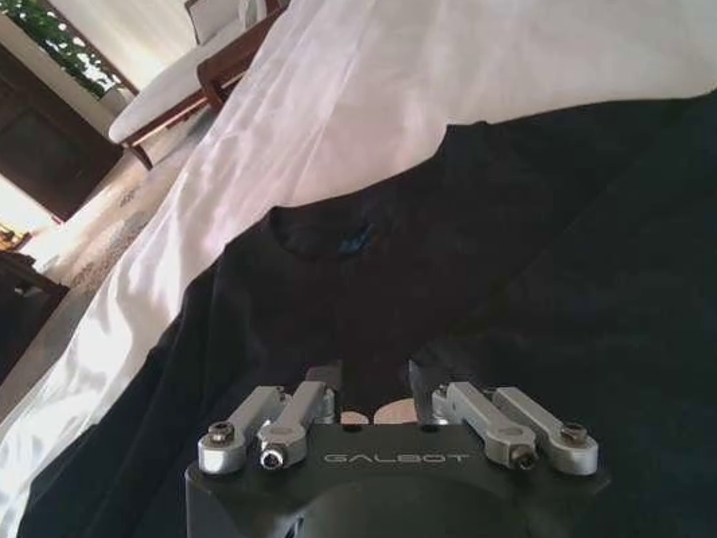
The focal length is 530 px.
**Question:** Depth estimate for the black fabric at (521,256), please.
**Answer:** The camera is 28.7 centimeters from the black fabric at (521,256).

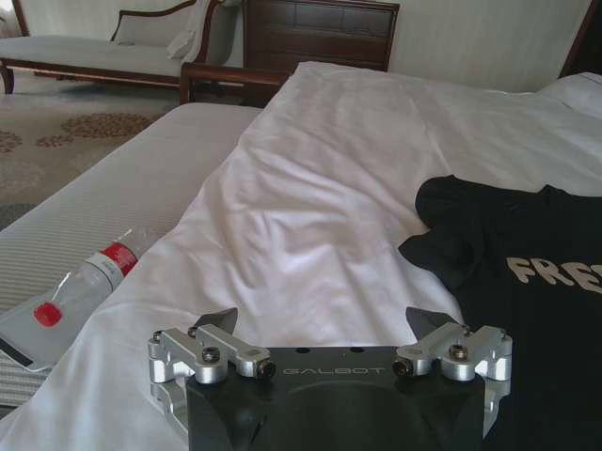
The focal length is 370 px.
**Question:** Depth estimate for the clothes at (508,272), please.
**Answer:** The camera is 39.0 centimeters from the clothes at (508,272).

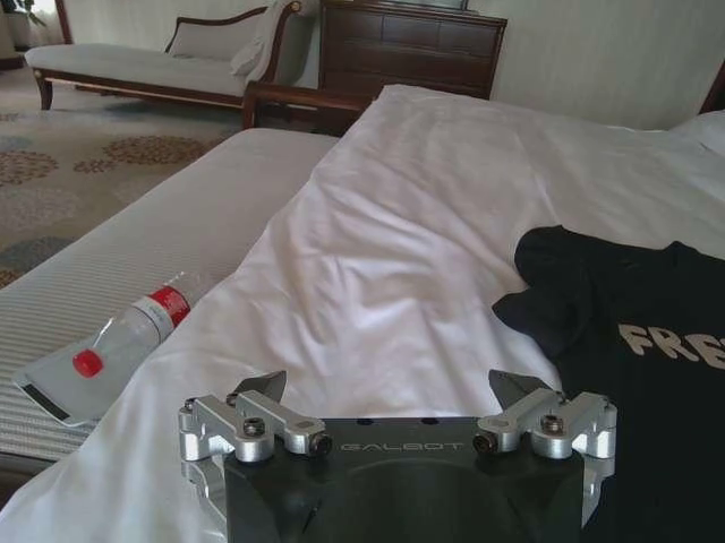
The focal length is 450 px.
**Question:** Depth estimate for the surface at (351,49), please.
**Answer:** The camera is 286.7 centimeters from the surface at (351,49).

